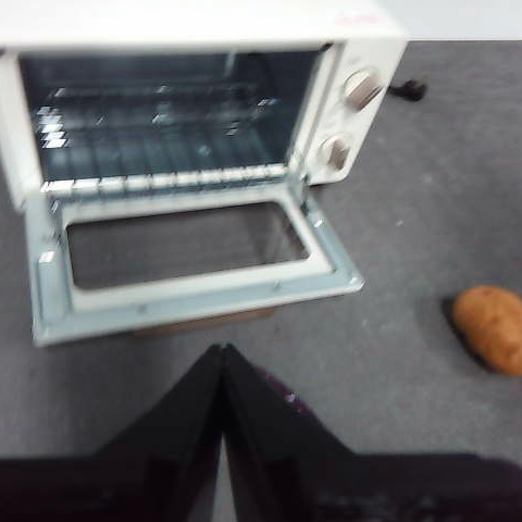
In the photo, the potato is found to the right of the gripper.
Measured along the approach axis, the fingertips are short of the potato by 29 centimeters.
